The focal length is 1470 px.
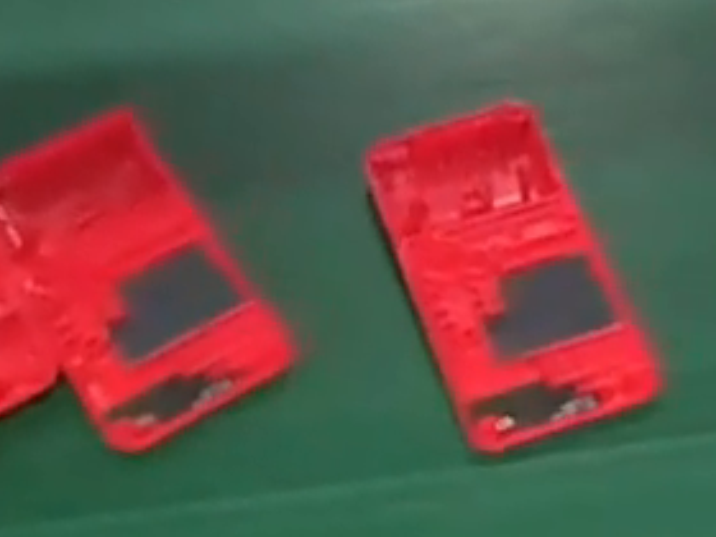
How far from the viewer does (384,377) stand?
0.464 meters

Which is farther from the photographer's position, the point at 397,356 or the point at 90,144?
the point at 90,144

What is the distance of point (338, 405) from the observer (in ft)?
1.525

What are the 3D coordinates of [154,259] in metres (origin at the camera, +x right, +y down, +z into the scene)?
(-0.066, -0.003, 0.489)

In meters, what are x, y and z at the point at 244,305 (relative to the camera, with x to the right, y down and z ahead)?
(-0.036, 0.012, 0.476)

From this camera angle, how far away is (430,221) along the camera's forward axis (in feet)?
1.615

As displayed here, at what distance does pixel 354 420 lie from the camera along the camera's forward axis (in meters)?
0.463

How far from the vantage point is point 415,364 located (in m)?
0.464

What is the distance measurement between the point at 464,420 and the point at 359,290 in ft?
0.188

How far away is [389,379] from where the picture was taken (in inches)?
18.27

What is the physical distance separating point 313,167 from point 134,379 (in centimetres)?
10.4

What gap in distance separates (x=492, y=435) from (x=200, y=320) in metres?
0.102

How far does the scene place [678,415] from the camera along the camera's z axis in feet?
1.457

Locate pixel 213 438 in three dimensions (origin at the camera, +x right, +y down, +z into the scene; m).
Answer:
(-0.044, 0.053, 0.463)

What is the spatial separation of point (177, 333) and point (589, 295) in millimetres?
132

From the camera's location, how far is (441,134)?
1.691 feet

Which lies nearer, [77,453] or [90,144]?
[77,453]

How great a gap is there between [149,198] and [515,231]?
0.408 ft

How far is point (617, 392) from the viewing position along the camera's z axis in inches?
17.74
